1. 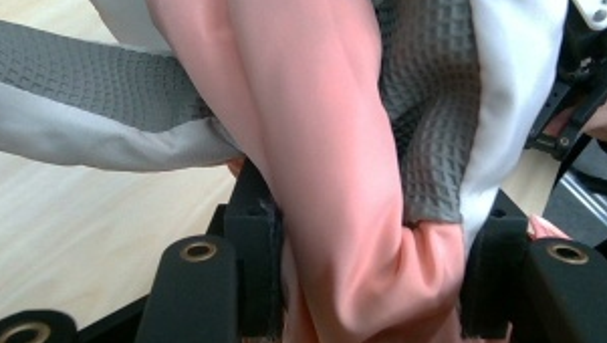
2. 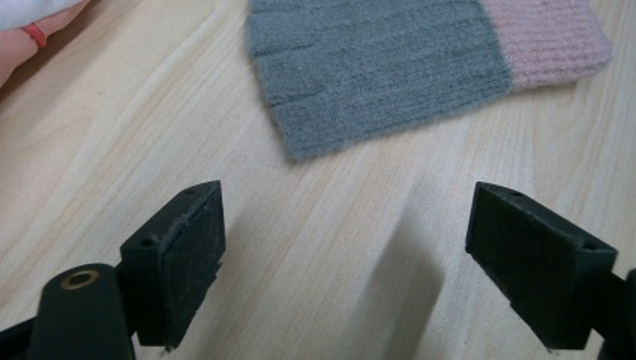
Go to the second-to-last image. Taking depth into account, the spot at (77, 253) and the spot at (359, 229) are 226 millimeters apart.
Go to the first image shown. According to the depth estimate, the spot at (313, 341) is 83 millimeters from the camera.
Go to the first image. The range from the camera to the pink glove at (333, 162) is 69 millimeters.
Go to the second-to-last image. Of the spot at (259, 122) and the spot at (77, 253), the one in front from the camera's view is the spot at (259, 122).
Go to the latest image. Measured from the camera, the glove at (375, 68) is 133 millimeters away.
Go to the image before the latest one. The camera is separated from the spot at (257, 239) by 76 millimeters.
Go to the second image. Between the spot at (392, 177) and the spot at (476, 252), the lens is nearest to the spot at (476, 252).
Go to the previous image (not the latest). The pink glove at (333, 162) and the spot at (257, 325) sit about 35 millimeters from each other.
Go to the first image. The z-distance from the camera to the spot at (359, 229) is 70 millimeters.
